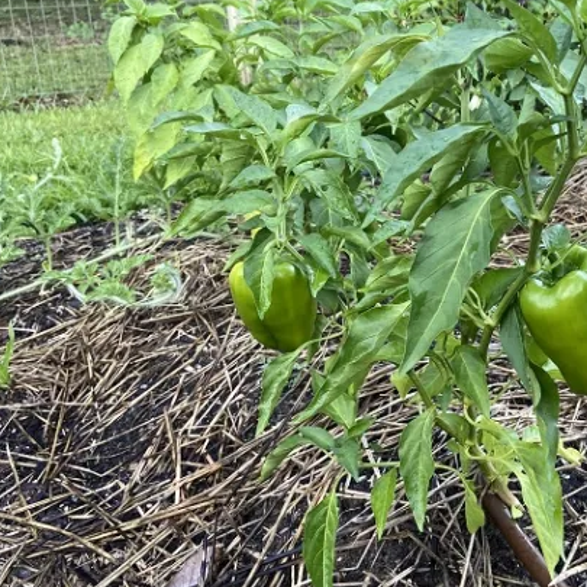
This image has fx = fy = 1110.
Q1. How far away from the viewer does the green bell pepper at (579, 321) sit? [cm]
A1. 70.9

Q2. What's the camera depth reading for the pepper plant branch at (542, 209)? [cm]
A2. 73.5

